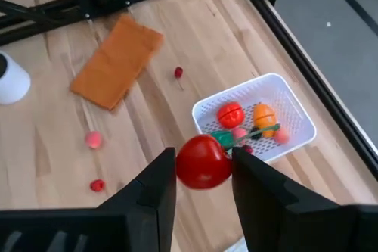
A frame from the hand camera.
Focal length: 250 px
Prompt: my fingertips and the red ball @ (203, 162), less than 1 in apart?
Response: Yes

